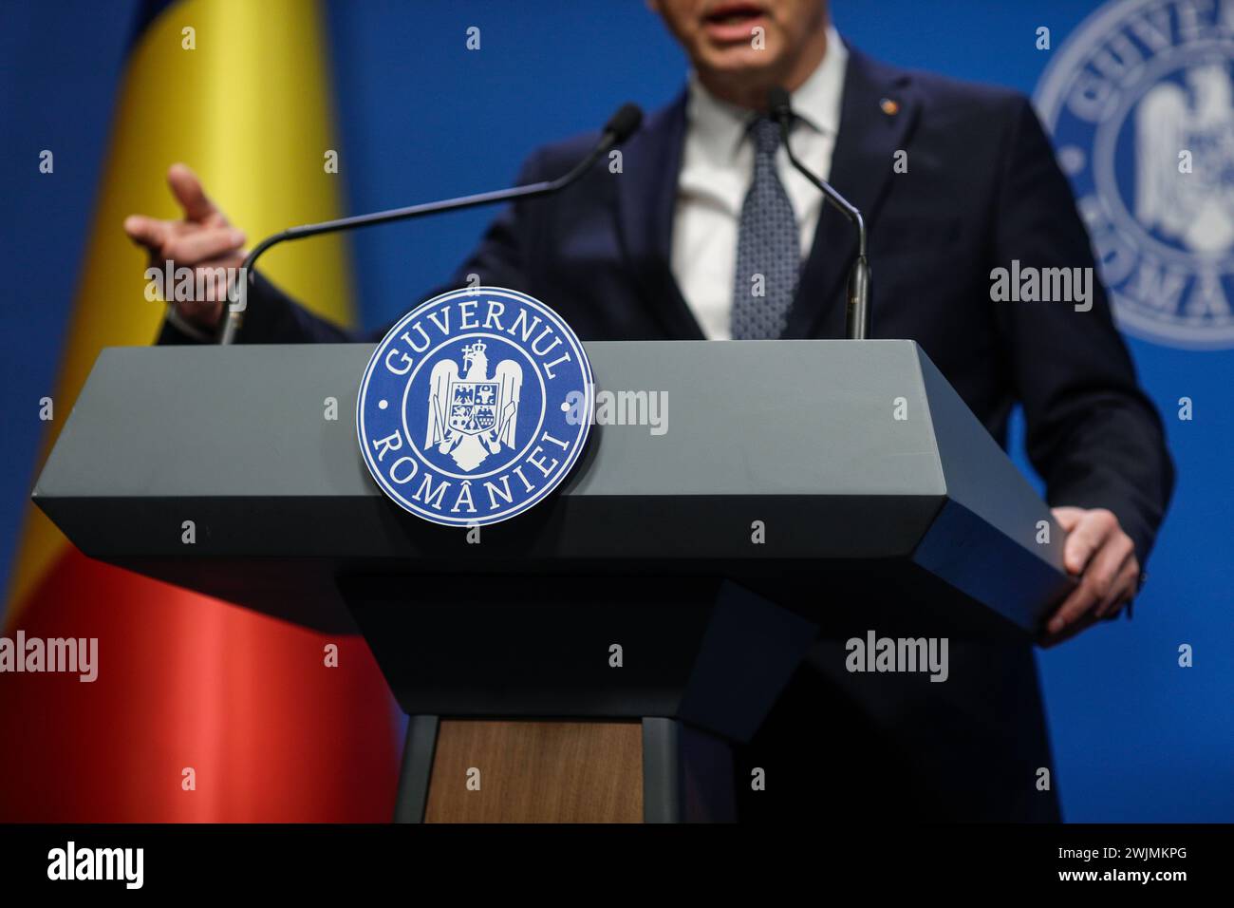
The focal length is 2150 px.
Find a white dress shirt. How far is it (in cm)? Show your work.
Location: (733, 178)
Endpoints: (682, 292), (832, 28)
Size in the image = √((832 − 682)² + (292 − 28)²) = 304 px
Actual size ≈ 35.3 cm
Depth = focal length × actual size / size in the image = 2150 × 35.3 / 304 = 249.7 cm
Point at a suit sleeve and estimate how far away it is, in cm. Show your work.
Location: (1073, 354)
Endpoints: (1017, 103), (1143, 562)
Size in the image = √((1143 − 1017)² + (562 − 103)²) = 476 px
Actual size ≈ 51.8 cm
Depth = focal length × actual size / size in the image = 2150 × 51.8 / 476 = 234.0 cm
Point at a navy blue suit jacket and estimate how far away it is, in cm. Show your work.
Location: (924, 303)
Endpoints: (649, 118), (1146, 555)
Size in the image = √((1146 − 649)² + (555 − 118)²) = 662 px
Actual size ≈ 72.8 cm
Depth = focal length × actual size / size in the image = 2150 × 72.8 / 662 = 236.4 cm
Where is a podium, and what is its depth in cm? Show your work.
Location: (588, 571)
Endpoints: (33, 497), (1062, 571)
Size in the image = √((1062 − 33)² + (571 − 497)²) = 1032 px
Actual size ≈ 78.4 cm
Depth = focal length × actual size / size in the image = 2150 × 78.4 / 1032 = 163.3 cm
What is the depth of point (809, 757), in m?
2.189
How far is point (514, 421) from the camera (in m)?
1.582
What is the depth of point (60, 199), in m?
2.871
